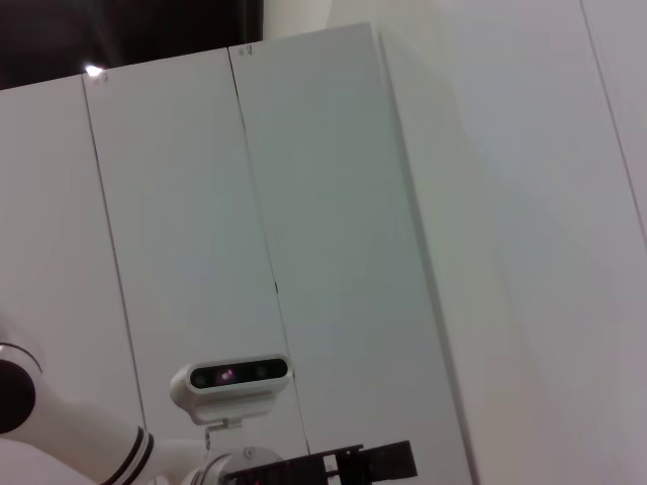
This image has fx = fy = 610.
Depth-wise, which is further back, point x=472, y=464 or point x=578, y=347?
point x=472, y=464
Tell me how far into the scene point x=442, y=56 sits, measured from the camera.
about 105.5 cm
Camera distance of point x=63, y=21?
about 380.3 cm
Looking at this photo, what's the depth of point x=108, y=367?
about 117.5 cm
